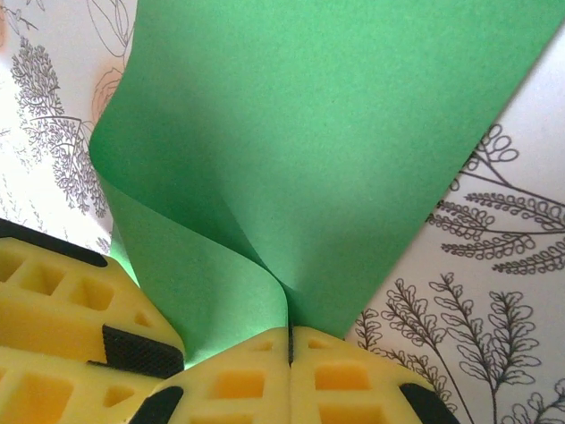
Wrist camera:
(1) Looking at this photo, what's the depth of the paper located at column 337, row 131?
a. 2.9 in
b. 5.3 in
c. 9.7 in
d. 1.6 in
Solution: a
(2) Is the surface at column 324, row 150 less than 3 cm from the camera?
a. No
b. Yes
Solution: a
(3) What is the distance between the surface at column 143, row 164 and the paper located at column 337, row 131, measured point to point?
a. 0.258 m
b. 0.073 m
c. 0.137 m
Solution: b
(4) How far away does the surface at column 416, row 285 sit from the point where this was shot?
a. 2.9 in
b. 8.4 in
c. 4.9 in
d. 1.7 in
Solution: a
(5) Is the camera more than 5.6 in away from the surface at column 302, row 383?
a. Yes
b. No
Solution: b
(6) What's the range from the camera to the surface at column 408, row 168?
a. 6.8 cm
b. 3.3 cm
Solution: a
